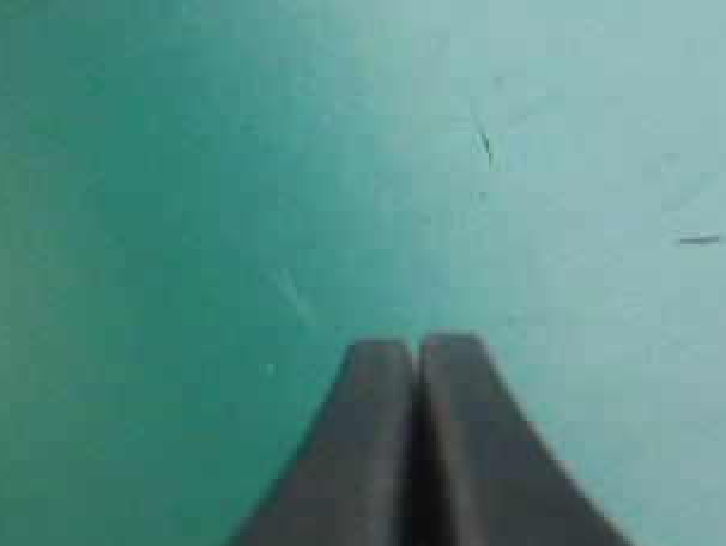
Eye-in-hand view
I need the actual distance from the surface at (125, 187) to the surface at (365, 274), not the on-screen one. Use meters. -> 0.058m
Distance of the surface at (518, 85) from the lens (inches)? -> 10.1in
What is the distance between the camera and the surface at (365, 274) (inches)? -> 9.8in
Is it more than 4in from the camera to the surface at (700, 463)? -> Yes
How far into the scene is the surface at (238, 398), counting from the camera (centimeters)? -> 24.6cm
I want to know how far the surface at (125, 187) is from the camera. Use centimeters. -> 26.3cm
